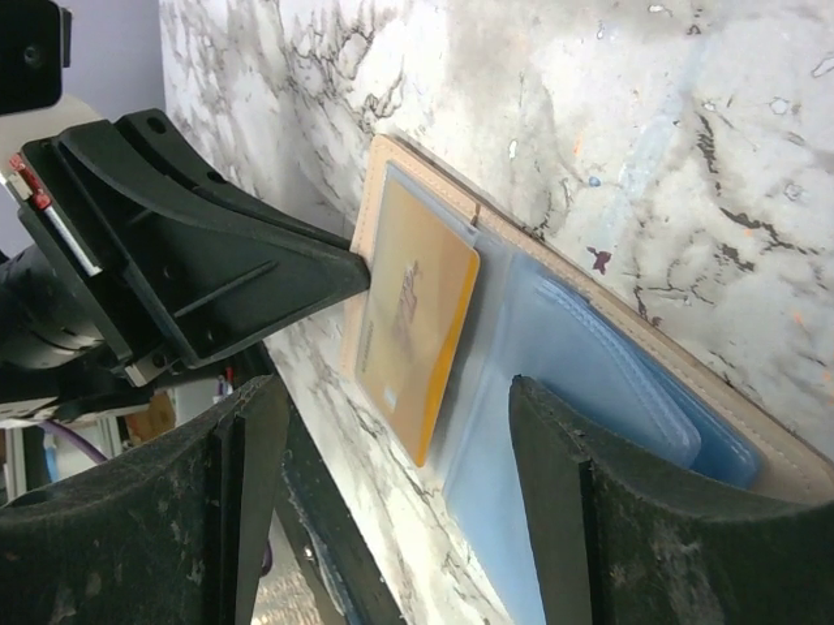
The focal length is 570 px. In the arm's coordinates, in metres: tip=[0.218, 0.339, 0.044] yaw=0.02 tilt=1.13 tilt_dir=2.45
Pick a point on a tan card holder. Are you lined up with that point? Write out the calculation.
Tan card holder: at (798, 475)
Going straight down, the gripper lands at: (489, 366)
Gap right in the image ≈ 0.082 m
Gap up in the image ≈ 0.002 m
Image right, in the arm's axes = (cos(yaw), sin(yaw)) = (cos(0.02), sin(0.02)) = (1.000, 0.020)
Image up, in the arm's axes = (-sin(yaw), cos(yaw)) = (-0.020, 1.000)
Move = gap right × image right + gap up × image up = 0.082 × (1.000, 0.020) + 0.002 × (-0.020, 1.000) = (0.082, 0.004) m
New position = tip + move = (0.218, 0.339) + (0.082, 0.004) = (0.300, 0.343) m
Length of the move = √(0.082² + 0.004²) = 0.082 m
Lined up (within 0.02 m)? 0.082 ≥ 0.02, so no
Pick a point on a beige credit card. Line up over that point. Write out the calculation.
Beige credit card: at (426, 261)
Going straight down, the gripper lands at: (489, 366)
Gap right in the image ≈ -0.024 m
Gap up in the image ≈ 0.027 m
Image right, in the arm's axes = (cos(yaw), sin(yaw)) = (cos(0.02), sin(0.02)) = (1.000, 0.020)
Image up, in the arm's axes = (-sin(yaw), cos(yaw)) = (-0.020, 1.000)
Move = gap right × image right + gap up × image up = -0.024 × (1.000, 0.020) + 0.027 × (-0.020, 1.000) = (-0.025, 0.027) m
New position = tip + move = (0.218, 0.339) + (-0.025, 0.027) = (0.193, 0.366) m
Length of the move = √((-0.025)² + 0.027²) = 0.037 m
Lined up to begin with (within 0.02 m)? 0.037 ≥ 0.02, so no
